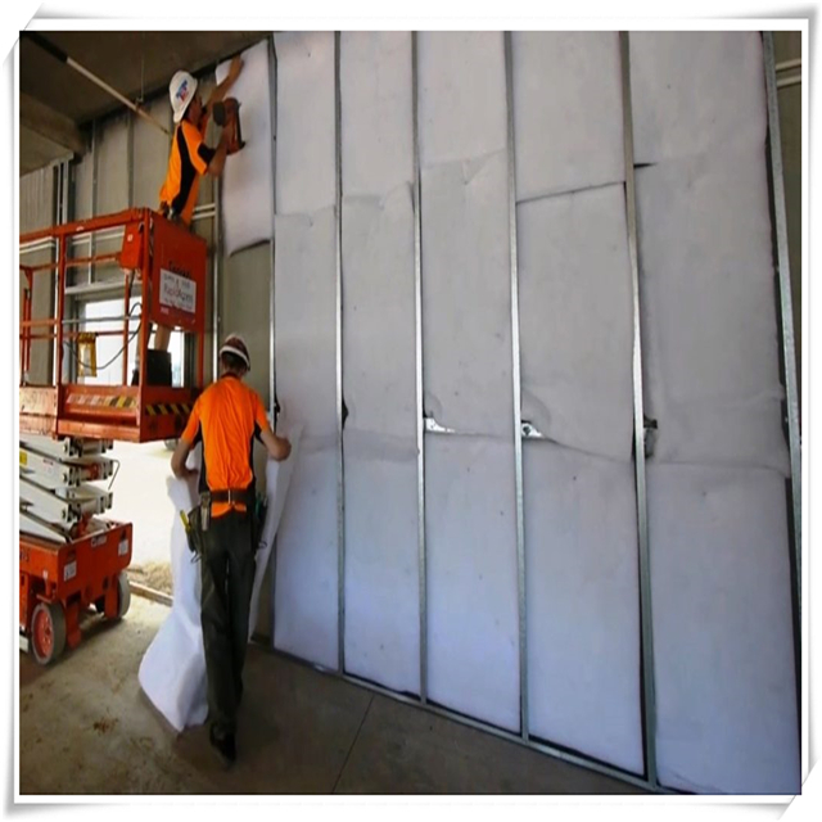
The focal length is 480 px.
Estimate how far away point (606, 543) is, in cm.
201.5
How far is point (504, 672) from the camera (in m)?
2.198
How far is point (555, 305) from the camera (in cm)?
208.0
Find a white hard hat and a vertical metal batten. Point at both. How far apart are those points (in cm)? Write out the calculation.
White hard hat: pixel (181, 93), depth ≈ 271.4 cm
Vertical metal batten: pixel (640, 437), depth ≈ 193.9 cm
Gap across the image ≈ 290.9 cm
Depth gap = 271.4 − 193.9 = 77.5 cm
Total distance = √(gap across the image² + depth gap²) = √(290.9² + 77.5²) = 301.0 cm
